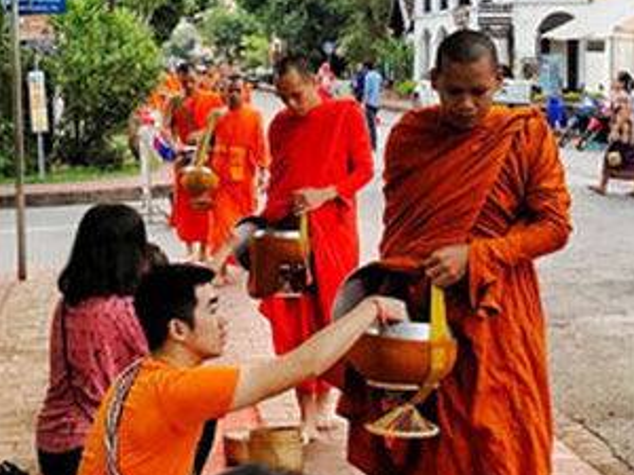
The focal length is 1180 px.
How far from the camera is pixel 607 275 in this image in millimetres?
9869

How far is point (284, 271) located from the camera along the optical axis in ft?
15.6

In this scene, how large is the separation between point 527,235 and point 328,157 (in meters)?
2.39

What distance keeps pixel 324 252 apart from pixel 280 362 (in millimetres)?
3154

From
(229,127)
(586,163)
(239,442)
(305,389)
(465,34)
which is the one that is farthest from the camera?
(586,163)

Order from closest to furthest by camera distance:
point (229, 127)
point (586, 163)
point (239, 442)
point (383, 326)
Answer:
point (383, 326), point (239, 442), point (229, 127), point (586, 163)

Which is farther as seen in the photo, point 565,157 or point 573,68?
point 573,68

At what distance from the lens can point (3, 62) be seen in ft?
58.4

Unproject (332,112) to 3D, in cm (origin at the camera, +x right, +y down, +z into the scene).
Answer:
(8, -63, 592)

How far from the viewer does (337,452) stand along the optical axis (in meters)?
5.53

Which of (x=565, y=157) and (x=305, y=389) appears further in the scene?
(x=565, y=157)

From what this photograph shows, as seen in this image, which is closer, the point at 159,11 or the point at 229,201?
the point at 229,201

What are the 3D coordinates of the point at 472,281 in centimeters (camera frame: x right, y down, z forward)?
(44, 12, 342)

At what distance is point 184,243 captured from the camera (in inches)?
424

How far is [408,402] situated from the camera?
3.21 meters

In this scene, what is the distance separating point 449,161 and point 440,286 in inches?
19.0

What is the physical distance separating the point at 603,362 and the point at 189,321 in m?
4.89

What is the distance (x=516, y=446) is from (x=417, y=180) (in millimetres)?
862

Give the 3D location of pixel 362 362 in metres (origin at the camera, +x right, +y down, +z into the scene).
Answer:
(0.12, 0.32, 3.10)

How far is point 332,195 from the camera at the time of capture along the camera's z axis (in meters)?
5.65

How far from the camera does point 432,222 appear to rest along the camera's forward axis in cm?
363

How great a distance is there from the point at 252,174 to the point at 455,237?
6.11 meters

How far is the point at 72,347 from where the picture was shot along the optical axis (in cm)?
373
